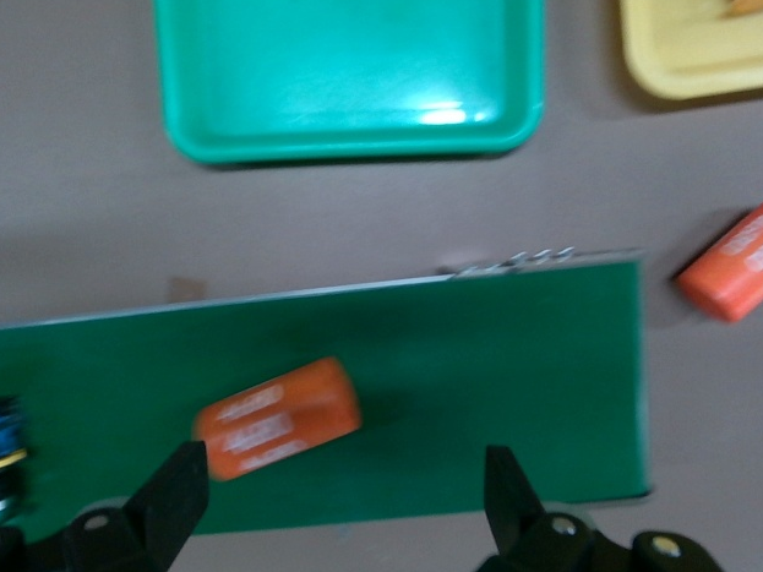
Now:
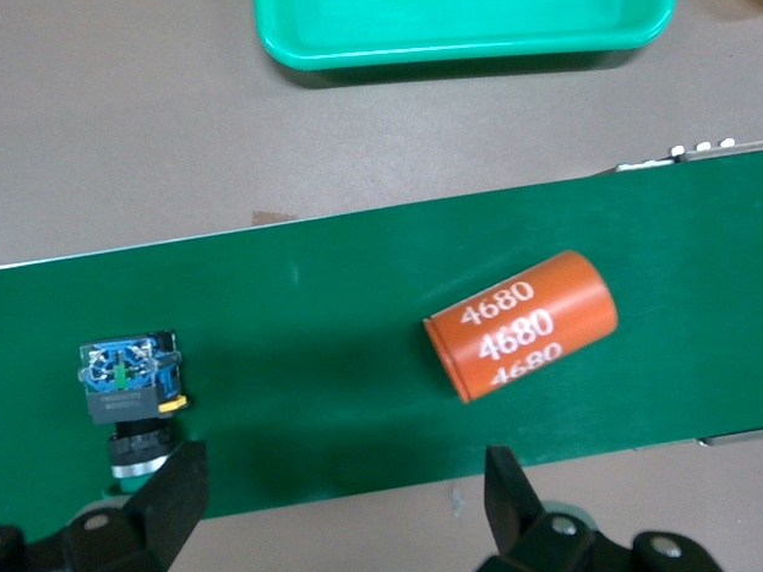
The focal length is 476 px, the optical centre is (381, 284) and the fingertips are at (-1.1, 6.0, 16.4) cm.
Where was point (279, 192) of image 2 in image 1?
[192, 262]
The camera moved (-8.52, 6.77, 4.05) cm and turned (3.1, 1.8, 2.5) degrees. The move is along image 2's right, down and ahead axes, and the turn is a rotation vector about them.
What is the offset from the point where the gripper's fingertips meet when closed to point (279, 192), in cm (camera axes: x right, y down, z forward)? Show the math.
In image 1: (192, 262)
Lens distortion: small
Without the rotation = (192, 262) rotated by (-3.1, -1.8, -2.5) degrees = (174, 296)
Shift in x = 174 − 279 = -105 px
Pixels from centre = 174 − 381 = -207 px
Depth = (focal length × move right − pixels from centre × move ahead) ÷ shift = (476 × (-8.52) − (-207) × 4.05) ÷ (-105) = (-4055.52 − (-838.35)) ÷ (-105) = -3217.17 ÷ (-105) = 30.6 cm
Right of the camera = (x − centre x) × depth ÷ focal length = (279 − 381) × 30.6 ÷ 476 = -6.6 cm
Down from the camera = (y − centre y) × depth ÷ focal length = (192 − 284) × 30.6 ÷ 476 = -5.9 cm
Offset = (right, down, depth) − fingertips = (-6.6, -5.9, 30.6) − (-1.1, 6.0, 16.4) = (-5.5, -11.9, 14.2) cm
Between the fingers? no
